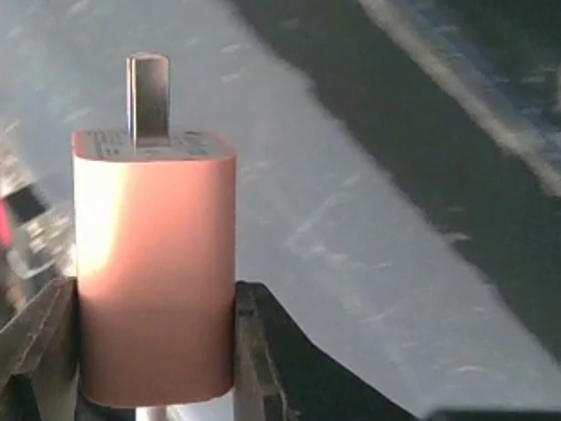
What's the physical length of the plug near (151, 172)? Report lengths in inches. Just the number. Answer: 2.3
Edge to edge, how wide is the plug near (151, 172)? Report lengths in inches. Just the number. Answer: 1.0
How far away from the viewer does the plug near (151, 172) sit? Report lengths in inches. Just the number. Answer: 4.9
